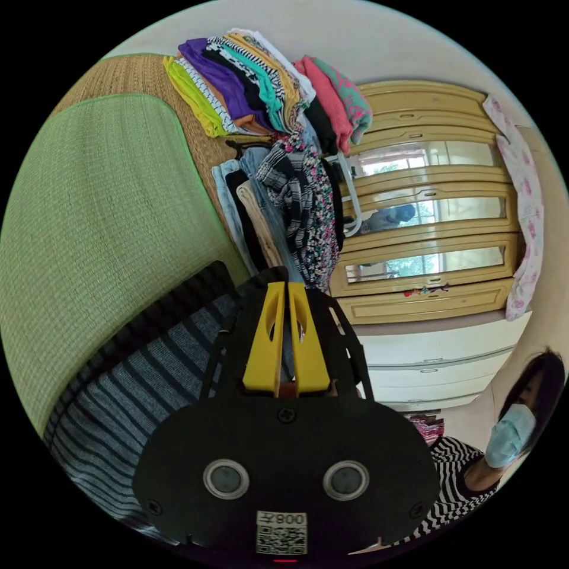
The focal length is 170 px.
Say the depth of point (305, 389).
6.2 centimetres.
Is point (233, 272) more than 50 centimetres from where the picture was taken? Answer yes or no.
No.
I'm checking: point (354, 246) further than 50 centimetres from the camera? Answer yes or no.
Yes.
